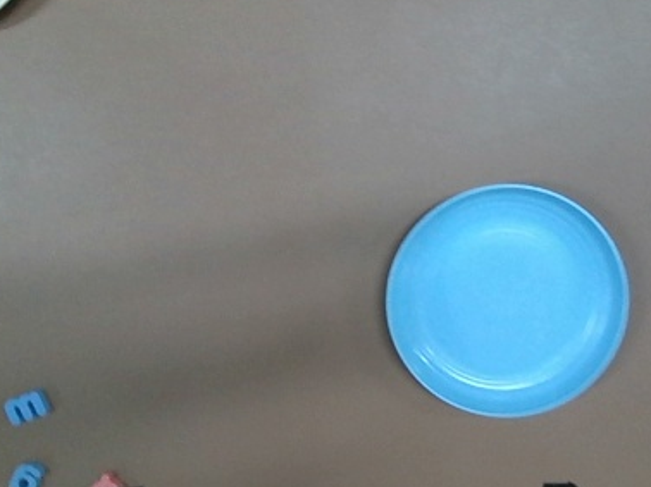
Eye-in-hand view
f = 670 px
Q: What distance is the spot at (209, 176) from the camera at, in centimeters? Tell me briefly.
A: 57.8 cm or so.
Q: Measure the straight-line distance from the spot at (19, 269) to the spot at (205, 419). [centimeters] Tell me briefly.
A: Roughly 21.1 cm.
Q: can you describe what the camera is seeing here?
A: a round blue plate sits empty on a plain grey-brown surface, over on the right side. in the bottom left there are a couple of small blue pieces shaped like characters, plus a bit of something reddish-pink at the edge. most of the surface is bare.
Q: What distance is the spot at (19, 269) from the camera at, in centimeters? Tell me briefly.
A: 61.5 cm or so.
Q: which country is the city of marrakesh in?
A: marrakesh is in morocco.
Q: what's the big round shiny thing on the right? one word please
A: plate
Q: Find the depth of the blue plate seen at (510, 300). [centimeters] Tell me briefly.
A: 55.5 cm, roughly.
